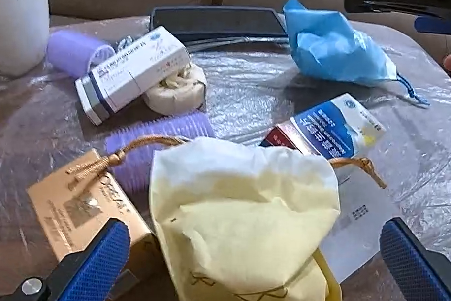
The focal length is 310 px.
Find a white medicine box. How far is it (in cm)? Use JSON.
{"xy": [134, 75], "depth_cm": 21.5}
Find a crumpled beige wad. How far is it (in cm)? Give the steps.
Position in the image: (176, 92)
Edge pixels: (156, 112), (206, 78)
Size in the image = √((206 − 156)² + (112 − 78)²) = 60 px
Real size ≈ 4.8 cm
Distance = focal length × real size ÷ size in the image = 310 × 4.8 ÷ 60 = 24.8 cm
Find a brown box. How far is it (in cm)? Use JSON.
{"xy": [84, 208], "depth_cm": 12.1}
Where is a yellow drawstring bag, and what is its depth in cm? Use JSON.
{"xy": [252, 252], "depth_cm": 10.9}
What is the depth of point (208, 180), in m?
0.130
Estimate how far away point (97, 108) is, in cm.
20.9
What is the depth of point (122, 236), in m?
0.102
